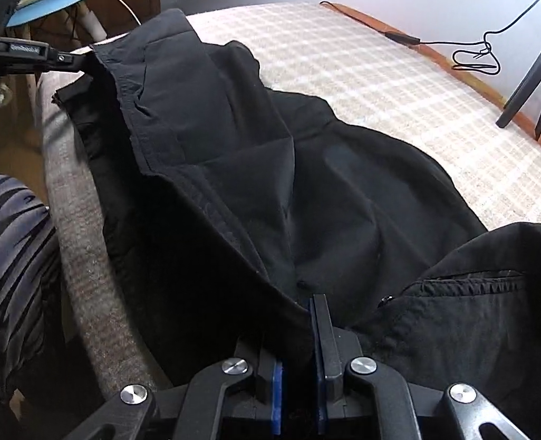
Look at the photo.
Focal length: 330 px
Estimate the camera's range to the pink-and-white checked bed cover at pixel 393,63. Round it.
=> 42cm
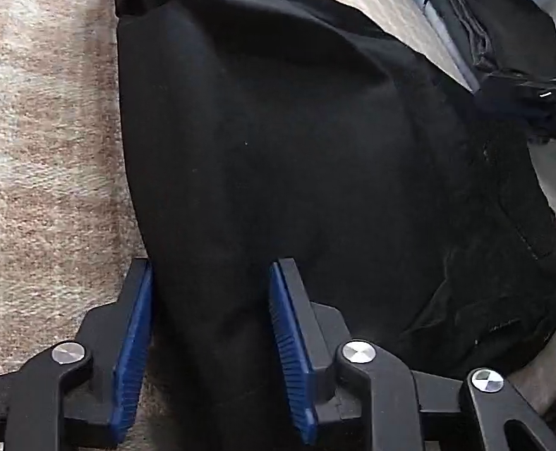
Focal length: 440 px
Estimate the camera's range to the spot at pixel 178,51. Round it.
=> 13cm
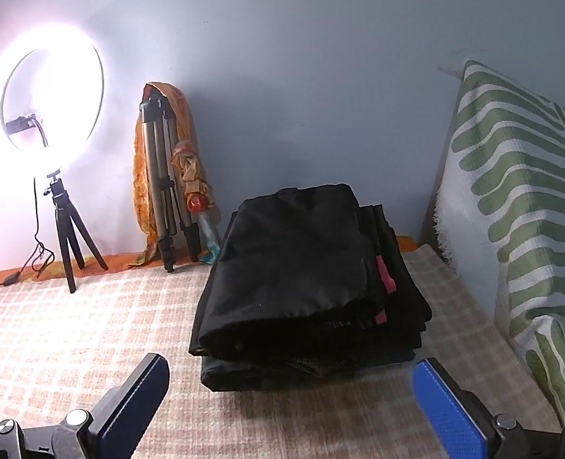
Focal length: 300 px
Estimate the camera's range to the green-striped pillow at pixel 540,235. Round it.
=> 33cm
